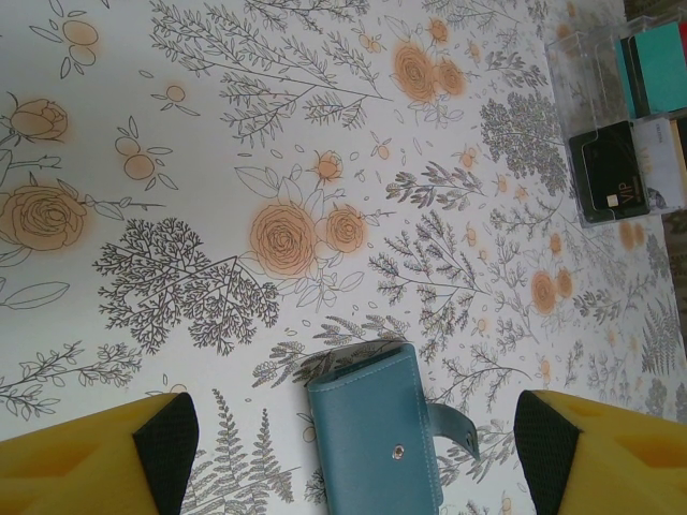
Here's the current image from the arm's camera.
I want to know how far the point at <315, 443> is from the camera. Don't use digits.

nine inches

Say the depth of the point at <412, 42>. Don't use digits.

twelve inches

How far would I have to move to get from the point at <521, 201> to the point at <16, 259> in a straight line? Don't use digits.

fourteen inches

Camera-to-point at <301, 185> range? Don't use digits.

nine inches

Which one is less deep in the scene, the point at <521, 201> or the point at <16, 259>?

the point at <16, 259>

